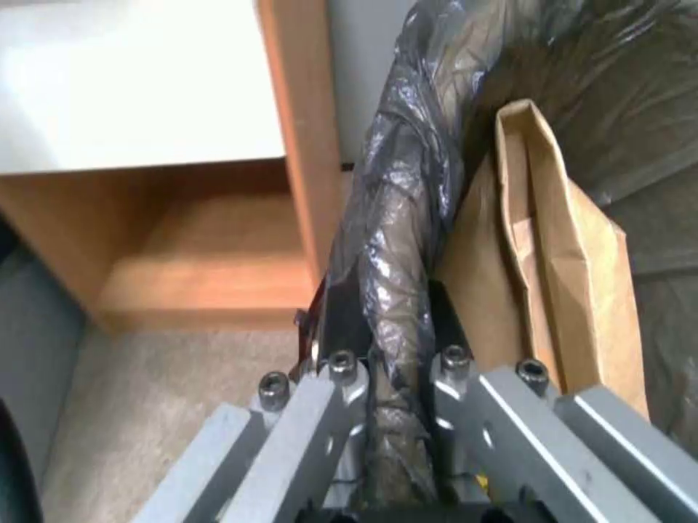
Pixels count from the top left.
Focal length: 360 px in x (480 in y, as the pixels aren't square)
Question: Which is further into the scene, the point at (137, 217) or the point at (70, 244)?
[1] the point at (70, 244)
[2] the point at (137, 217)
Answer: 2

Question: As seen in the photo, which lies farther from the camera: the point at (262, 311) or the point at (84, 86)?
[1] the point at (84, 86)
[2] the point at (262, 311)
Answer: 2

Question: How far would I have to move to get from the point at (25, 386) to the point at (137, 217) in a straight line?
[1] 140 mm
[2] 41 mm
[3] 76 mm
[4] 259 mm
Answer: 4

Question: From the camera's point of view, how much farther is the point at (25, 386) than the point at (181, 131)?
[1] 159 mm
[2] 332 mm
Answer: 1

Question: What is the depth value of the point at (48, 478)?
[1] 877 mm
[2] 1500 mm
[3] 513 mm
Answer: 3

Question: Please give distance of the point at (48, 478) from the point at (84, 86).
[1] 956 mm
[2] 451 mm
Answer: 2

